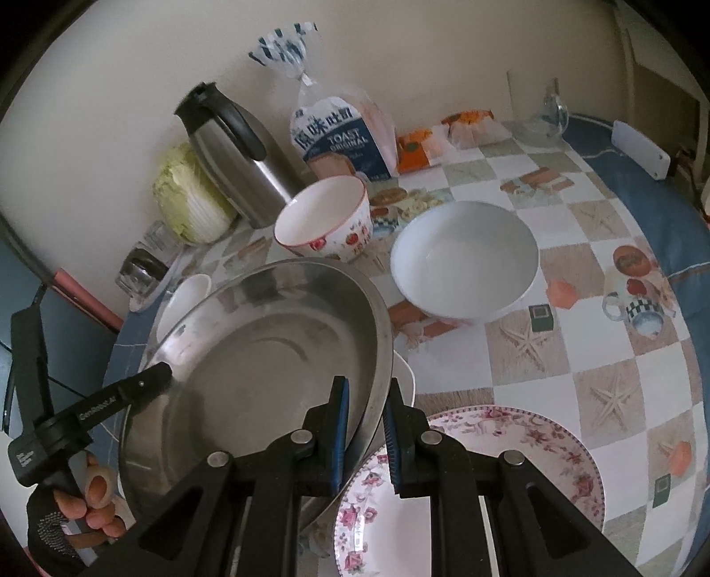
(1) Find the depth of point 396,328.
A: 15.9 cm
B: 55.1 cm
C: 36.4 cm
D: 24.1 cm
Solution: D
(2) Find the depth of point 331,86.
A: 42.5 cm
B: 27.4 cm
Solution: B
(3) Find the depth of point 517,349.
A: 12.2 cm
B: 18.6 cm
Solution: B
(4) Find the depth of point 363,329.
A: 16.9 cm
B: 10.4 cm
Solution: A
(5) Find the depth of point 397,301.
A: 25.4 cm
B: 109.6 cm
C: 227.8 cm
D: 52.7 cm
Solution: A
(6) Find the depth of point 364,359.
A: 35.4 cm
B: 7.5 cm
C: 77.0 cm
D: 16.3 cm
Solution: D
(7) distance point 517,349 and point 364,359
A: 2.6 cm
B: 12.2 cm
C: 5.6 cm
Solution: B
